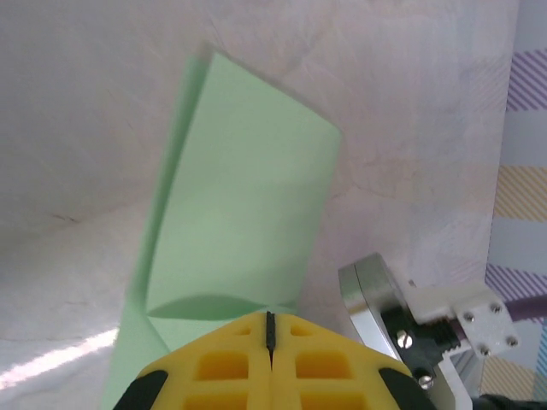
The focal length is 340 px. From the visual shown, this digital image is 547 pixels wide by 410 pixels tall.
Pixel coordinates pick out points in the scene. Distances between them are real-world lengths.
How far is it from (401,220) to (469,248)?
0.235 m

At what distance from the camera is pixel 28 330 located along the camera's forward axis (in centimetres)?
10.5

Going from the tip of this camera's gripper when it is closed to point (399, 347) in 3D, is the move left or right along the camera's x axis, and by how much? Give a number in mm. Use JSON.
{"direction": "right", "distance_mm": 50}

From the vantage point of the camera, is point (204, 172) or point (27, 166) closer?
point (27, 166)

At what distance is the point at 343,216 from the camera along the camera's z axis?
0.223m

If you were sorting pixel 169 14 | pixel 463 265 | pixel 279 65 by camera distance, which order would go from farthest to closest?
pixel 463 265 → pixel 279 65 → pixel 169 14

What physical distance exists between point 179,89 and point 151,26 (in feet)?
0.075

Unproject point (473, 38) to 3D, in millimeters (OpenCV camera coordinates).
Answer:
(216, -177, 351)

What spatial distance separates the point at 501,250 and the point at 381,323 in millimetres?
558

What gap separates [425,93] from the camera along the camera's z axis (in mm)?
287

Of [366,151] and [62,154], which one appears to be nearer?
[62,154]

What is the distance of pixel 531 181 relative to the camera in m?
0.522

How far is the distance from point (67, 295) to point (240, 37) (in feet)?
0.402

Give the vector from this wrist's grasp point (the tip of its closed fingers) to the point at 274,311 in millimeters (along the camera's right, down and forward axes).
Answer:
(3, 24, 95)

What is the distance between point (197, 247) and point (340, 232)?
11.0 centimetres

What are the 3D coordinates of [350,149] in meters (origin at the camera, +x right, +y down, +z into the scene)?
(0.053, -0.037, 0.218)

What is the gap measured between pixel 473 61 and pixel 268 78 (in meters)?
0.313

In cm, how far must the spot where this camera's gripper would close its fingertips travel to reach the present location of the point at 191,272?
6.3

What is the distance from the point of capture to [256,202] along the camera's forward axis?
0.166 m

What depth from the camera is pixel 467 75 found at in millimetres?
356

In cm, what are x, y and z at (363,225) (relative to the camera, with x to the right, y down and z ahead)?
(6.9, 1.4, 24.3)

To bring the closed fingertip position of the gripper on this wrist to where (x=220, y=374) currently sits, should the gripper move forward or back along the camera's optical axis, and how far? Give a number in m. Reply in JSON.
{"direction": "back", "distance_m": 0.021}

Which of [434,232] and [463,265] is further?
[463,265]

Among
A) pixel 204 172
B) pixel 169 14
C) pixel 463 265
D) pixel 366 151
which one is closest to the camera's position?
pixel 169 14

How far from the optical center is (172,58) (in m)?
0.126

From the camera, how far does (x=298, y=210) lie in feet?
0.622

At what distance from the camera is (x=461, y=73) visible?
0.340m
